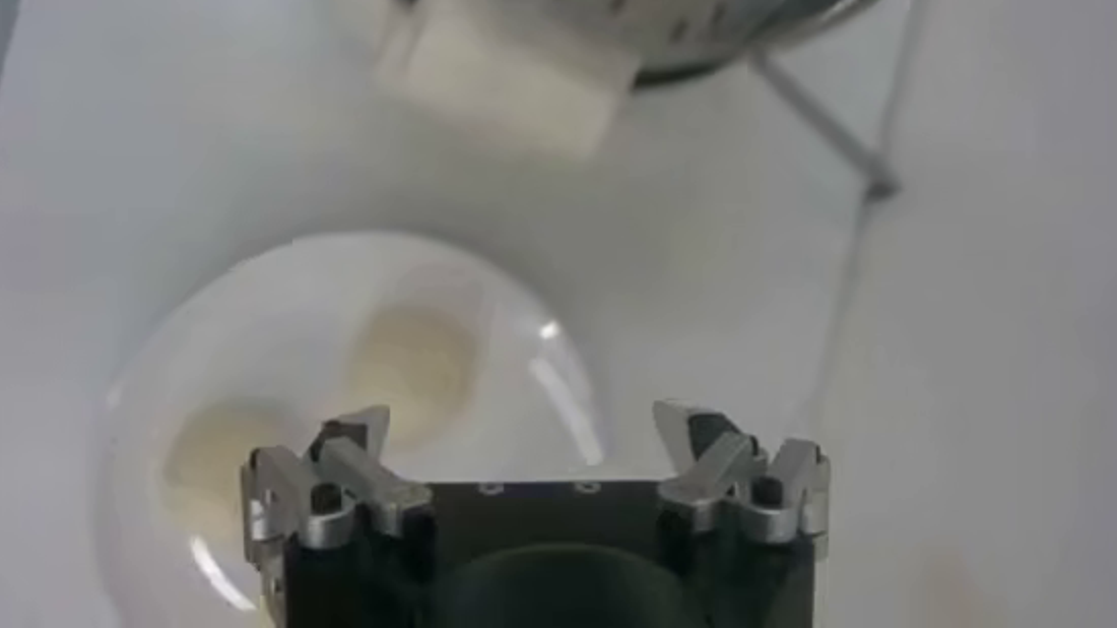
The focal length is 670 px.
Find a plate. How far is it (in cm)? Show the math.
Location: (161, 389)
Edges: (96, 509), (558, 318)
Span in pixels = sqrt((558 - 96)**2 + (509 - 318)**2) = 500 px
True span ~ 29.9 cm
Depth = focal length * true span / span in pixels = 670 * 29.9 / 500 = 40.1 cm
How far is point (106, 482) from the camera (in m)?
0.383
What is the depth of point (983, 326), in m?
0.465
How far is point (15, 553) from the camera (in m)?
0.375
